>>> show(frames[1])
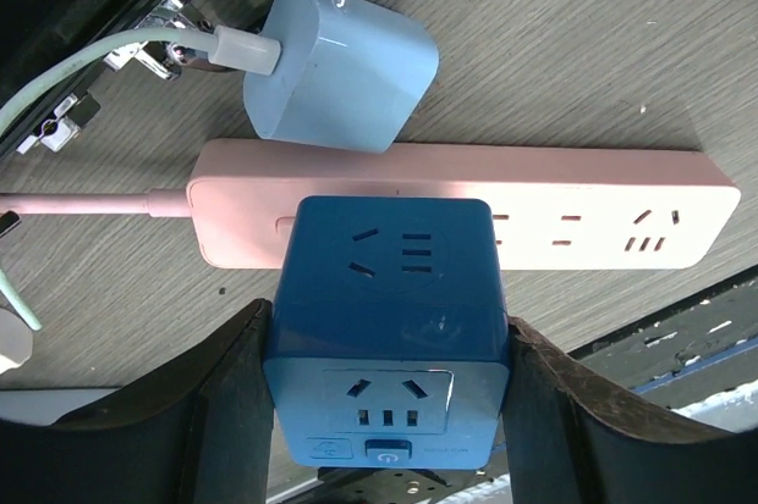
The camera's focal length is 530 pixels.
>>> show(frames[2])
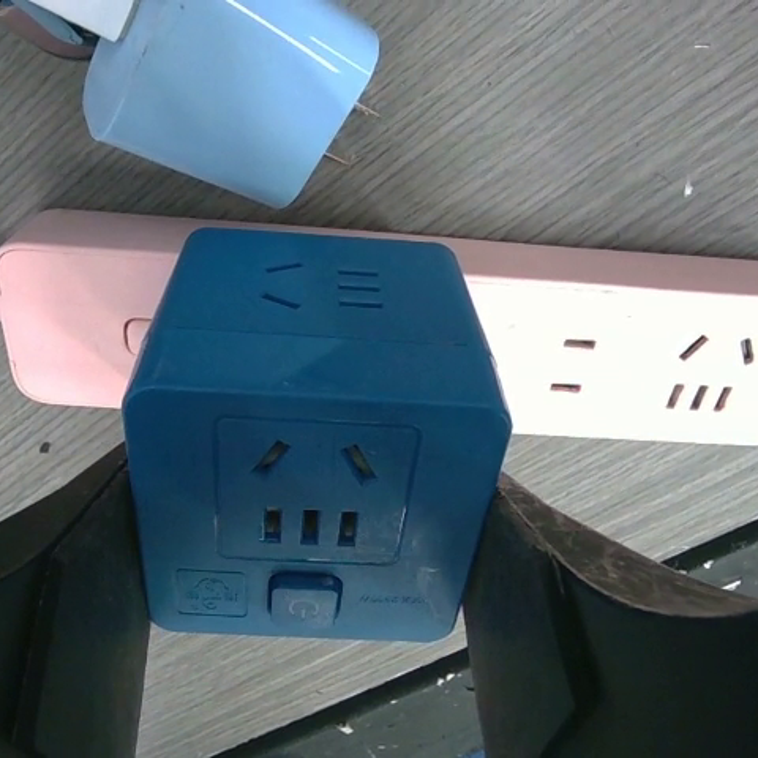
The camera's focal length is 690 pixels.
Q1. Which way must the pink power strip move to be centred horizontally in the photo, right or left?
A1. Left

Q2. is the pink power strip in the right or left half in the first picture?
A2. Right

